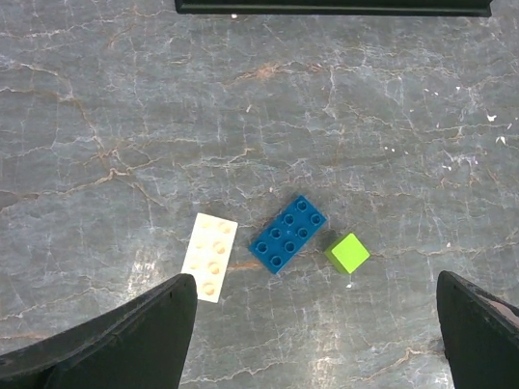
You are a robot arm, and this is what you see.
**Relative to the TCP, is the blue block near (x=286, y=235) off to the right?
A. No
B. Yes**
A.

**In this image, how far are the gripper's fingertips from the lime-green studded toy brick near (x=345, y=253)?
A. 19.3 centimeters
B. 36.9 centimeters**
A.

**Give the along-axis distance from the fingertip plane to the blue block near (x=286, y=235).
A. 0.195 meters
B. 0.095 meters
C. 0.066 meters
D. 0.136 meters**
D.

